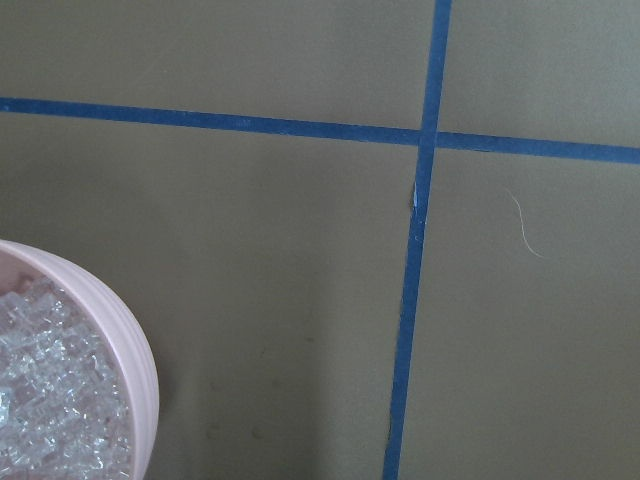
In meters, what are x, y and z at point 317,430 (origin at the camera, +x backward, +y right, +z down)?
(-0.313, -0.003, 0.130)

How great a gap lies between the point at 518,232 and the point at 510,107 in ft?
0.262

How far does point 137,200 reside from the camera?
1.037ft

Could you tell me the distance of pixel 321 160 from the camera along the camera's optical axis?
305 millimetres

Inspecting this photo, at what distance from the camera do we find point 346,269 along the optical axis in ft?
1.007

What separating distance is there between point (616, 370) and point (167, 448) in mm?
304

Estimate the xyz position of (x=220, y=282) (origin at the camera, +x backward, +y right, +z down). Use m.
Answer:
(-0.314, -0.068, 0.030)

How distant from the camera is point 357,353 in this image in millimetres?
309

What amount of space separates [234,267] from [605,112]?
258 mm

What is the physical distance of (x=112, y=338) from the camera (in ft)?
0.733

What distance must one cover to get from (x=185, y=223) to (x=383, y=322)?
14.9 centimetres

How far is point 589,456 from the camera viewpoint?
30.0 cm

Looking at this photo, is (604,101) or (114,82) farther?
(114,82)

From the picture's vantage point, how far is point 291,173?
0.307 m

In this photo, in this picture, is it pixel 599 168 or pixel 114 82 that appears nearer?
pixel 599 168

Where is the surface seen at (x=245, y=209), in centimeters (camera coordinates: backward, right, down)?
(-31.0, -5.1, -1.9)

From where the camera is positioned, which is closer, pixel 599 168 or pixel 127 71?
pixel 599 168

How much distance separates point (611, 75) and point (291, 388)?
0.945ft

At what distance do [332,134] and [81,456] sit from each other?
0.824 ft

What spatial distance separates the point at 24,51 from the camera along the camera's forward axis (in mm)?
318

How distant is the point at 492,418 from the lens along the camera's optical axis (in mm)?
304
